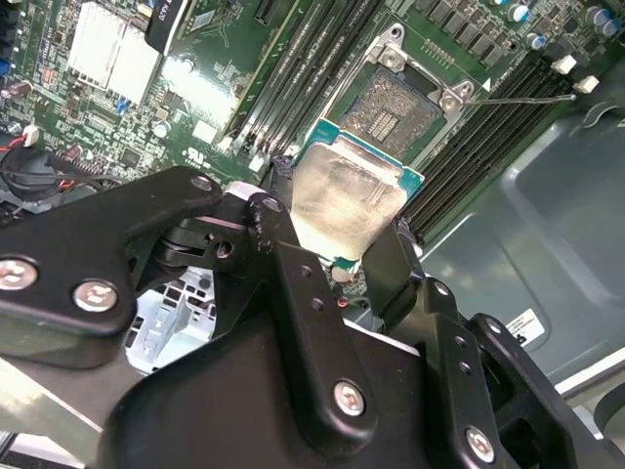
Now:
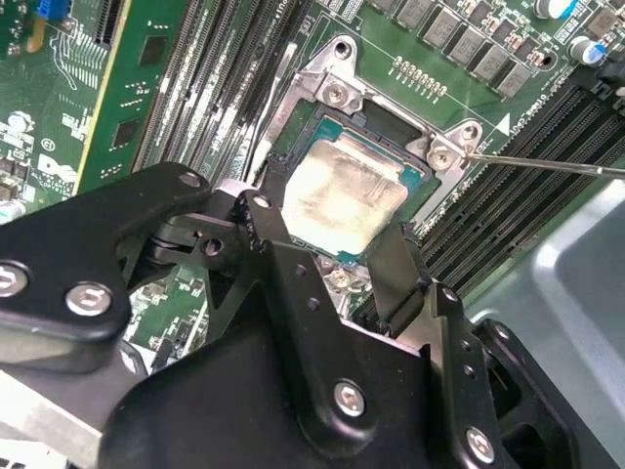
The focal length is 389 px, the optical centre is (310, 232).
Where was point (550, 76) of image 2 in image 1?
[514, 56]
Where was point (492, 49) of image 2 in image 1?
[482, 37]
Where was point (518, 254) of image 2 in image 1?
[492, 174]
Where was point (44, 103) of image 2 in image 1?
[205, 55]
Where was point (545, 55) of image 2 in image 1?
[512, 43]
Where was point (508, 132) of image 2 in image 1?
[489, 89]
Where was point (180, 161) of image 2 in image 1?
[285, 98]
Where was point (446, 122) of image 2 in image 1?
[453, 81]
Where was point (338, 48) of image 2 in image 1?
[393, 32]
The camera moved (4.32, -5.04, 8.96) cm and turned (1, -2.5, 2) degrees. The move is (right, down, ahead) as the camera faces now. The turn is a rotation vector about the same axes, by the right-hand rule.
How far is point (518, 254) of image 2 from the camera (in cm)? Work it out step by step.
Match in image 1: (492, 174)
Lens distortion: small
With the camera's turn undone = (492, 174) rotated by (-1, 2.5, -2) degrees = (511, 173)
Parallax in y = 173 − 254 = -81 px
Pixels from centre = 173 − 232 = -59 px
Depth = (focal length × move down − pixels from centre × move ahead) ÷ parallax = (389 × (-5.04) − (-59) × 8.96) ÷ (-81) = (-1960.56 − (-528.64)) ÷ (-81) = -1431.92 ÷ (-81) = 17.7 cm
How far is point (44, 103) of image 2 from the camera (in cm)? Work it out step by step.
Match in image 1: (205, 55)
Lens distortion: small
With the camera's turn undone = (205, 55) rotated by (-1, 2.5, -2) degrees = (218, 68)
Parallax in x = 218 − 44 = 174 px
Pixels from centre = 218 − 310 = -92 px
Depth = (focal length × move right − pixels from centre × move ahead) ÷ parallax = (389 × 4.32 − (-92) × 8.96) ÷ 174 = (1680.48 − (-824.32)) ÷ 174 = 2504.8 ÷ 174 = 14.4 cm
